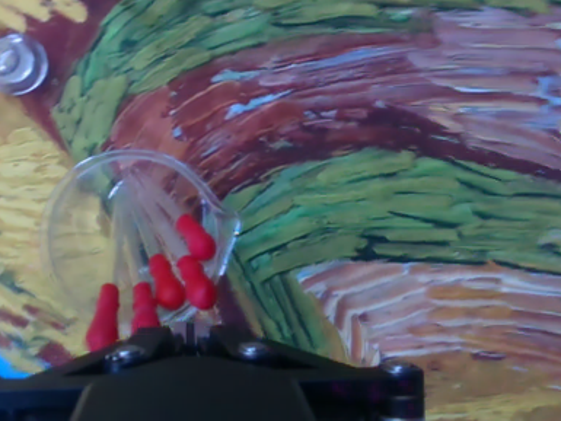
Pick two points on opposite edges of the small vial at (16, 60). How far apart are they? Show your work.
Actual size ≈ 3.8 cm
Opposite edges: (16, 34), (16, 95)
Apparent size = 95 - 34 = 61 px
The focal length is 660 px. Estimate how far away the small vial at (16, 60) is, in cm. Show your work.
Depth = focal length · actual size / apparent size = 660 · 3.8 / 61 = 41.1 cm
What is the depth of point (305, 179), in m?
0.407
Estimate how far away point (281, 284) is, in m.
0.408
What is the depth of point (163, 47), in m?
0.407
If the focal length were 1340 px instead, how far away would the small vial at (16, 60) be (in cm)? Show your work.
Depth = focal length · actual size / apparent size = 1340 · 3.8 / 61 = 83.5 cm
